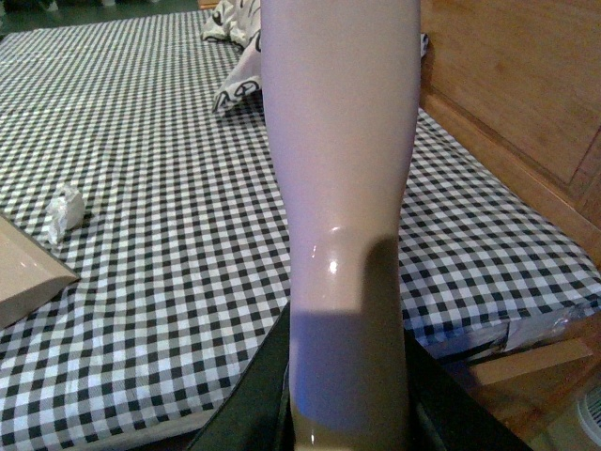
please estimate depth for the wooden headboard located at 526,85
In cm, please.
51.8

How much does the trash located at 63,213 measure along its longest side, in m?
0.080

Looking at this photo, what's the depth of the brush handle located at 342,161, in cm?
8.1

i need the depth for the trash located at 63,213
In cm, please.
48.9

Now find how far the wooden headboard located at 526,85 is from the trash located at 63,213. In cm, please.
65.5

